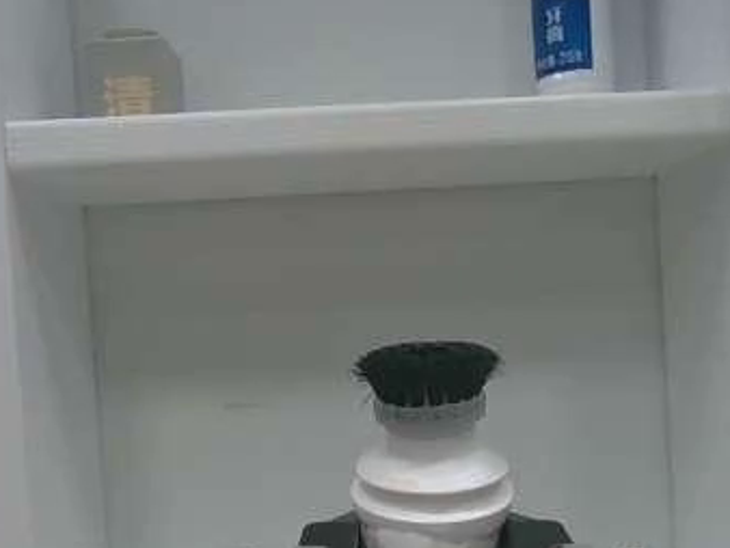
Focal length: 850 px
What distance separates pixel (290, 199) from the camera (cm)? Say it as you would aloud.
Thirty-nine centimetres

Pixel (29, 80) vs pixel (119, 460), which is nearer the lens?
Pixel (29, 80)

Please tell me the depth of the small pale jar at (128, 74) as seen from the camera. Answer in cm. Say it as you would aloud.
Thirty-three centimetres

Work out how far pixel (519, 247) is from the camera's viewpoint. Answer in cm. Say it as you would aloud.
Thirty-nine centimetres

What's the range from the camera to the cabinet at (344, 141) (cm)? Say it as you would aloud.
Thirty centimetres

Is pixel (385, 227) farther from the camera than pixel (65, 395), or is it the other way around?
Pixel (385, 227)

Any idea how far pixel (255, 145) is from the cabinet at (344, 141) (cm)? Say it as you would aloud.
Three centimetres

